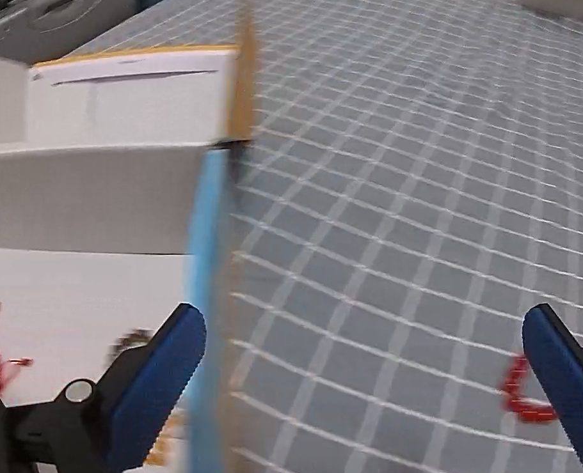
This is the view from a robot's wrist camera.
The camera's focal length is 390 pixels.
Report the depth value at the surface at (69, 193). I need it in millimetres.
284 mm
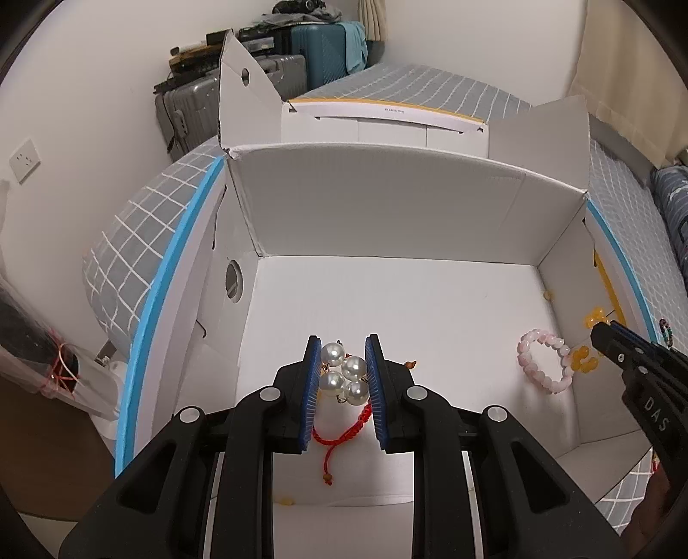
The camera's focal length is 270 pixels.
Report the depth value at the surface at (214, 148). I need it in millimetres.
389 mm
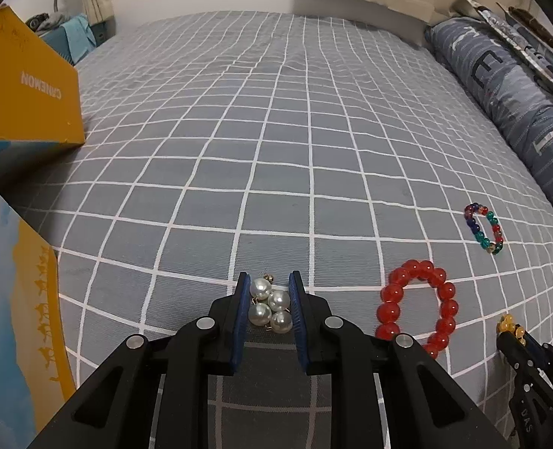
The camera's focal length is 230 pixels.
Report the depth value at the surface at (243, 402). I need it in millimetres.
94 mm
